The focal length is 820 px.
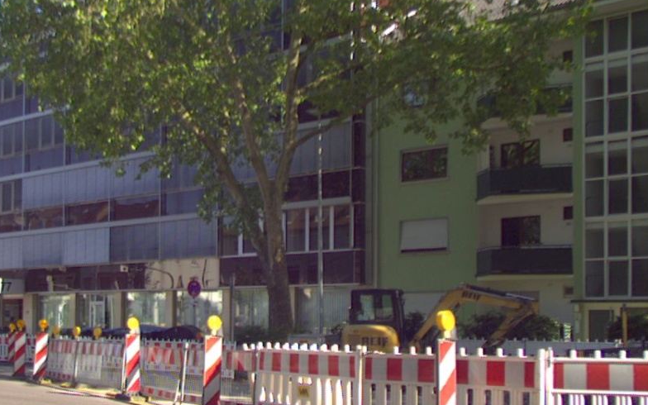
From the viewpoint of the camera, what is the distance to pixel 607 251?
29598 millimetres

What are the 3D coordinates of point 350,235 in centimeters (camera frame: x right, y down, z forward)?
(98, 129, 3409)

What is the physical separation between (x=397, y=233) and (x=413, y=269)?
5.33 feet

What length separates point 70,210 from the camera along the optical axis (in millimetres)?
43370

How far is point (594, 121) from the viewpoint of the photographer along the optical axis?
32.0 m

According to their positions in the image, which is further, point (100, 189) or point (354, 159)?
point (100, 189)

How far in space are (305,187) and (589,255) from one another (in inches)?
453

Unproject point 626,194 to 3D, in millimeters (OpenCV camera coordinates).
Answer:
(11602, -182, 34745)

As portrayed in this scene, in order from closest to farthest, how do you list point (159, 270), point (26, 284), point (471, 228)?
1. point (471, 228)
2. point (159, 270)
3. point (26, 284)

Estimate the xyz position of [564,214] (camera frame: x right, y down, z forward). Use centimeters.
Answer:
(851, 50, 3160)

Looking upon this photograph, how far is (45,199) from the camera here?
4451 centimetres

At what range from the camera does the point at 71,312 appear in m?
43.4

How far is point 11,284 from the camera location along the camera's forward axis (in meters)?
44.2

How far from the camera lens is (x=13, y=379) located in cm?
1947

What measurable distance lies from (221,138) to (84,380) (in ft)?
53.2

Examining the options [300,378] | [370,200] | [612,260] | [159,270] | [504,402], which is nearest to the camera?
[300,378]

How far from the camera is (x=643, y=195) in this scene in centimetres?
3223

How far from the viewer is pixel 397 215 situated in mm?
33781

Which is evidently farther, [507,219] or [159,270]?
[159,270]

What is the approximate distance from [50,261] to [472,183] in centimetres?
2367

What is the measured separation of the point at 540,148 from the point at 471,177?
8.52 ft

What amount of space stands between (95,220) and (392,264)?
56.3ft

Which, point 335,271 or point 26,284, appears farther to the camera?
point 26,284
